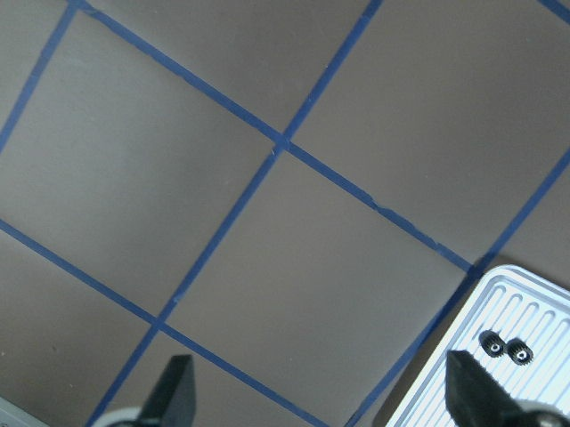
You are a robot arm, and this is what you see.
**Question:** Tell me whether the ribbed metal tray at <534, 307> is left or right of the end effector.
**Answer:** right

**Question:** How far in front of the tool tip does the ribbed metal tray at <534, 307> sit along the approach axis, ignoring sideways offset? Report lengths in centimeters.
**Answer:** about 22.5cm

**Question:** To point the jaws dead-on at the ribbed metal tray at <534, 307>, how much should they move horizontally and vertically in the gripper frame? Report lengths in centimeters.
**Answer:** right by 22.1cm; down by 5.6cm

